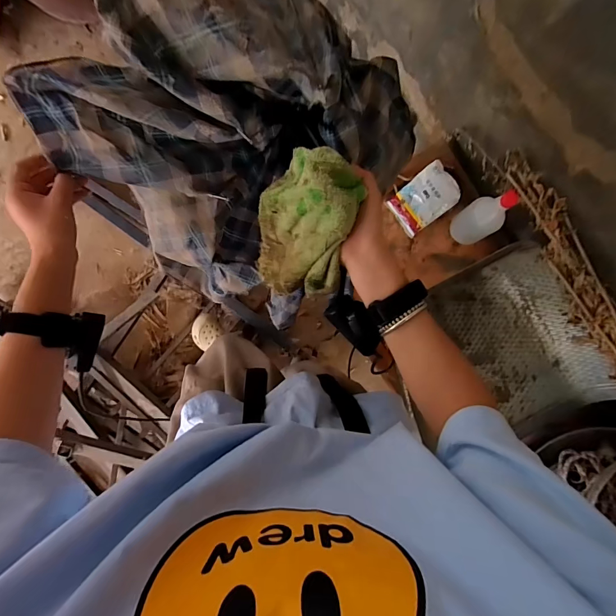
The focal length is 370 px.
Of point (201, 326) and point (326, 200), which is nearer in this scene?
point (326, 200)

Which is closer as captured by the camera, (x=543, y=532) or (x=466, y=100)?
(x=543, y=532)

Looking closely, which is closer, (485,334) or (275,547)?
(275,547)

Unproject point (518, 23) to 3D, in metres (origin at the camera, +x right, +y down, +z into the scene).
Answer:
(0.394, -0.532, 0.693)

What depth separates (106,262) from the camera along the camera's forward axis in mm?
1355

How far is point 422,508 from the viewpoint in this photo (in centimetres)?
28.2

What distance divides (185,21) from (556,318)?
976 mm

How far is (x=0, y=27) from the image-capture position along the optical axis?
4.345 feet

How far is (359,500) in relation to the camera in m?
0.310

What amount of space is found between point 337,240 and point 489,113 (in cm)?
72.3

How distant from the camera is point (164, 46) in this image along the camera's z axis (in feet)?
1.224

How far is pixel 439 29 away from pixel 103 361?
4.269 ft

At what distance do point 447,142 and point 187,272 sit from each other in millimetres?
780

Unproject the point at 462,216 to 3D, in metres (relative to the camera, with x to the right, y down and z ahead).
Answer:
(0.381, -0.226, 0.908)

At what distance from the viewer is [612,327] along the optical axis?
0.742 meters

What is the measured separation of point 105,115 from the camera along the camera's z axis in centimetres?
40.2

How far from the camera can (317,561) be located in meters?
0.236

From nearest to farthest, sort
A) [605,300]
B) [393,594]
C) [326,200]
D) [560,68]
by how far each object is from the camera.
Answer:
[393,594] < [326,200] < [560,68] < [605,300]

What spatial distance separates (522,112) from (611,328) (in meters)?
0.491

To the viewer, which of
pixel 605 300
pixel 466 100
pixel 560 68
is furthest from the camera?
pixel 466 100

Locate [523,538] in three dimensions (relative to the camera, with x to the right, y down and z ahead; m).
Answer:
(0.133, 0.142, 0.224)

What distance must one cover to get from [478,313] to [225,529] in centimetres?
86.9

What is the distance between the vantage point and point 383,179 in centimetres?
48.9
